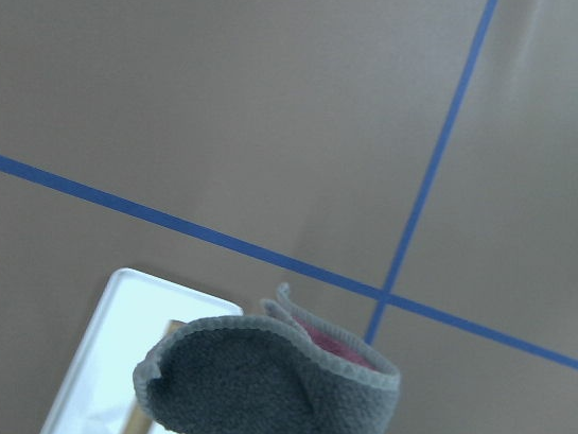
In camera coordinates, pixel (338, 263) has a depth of 45 cm.
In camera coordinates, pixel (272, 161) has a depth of 42 cm.
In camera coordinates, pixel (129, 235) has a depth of 39 cm.
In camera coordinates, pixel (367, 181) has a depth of 45 cm.
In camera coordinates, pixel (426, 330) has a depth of 48 cm.
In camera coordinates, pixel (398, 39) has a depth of 44 cm.
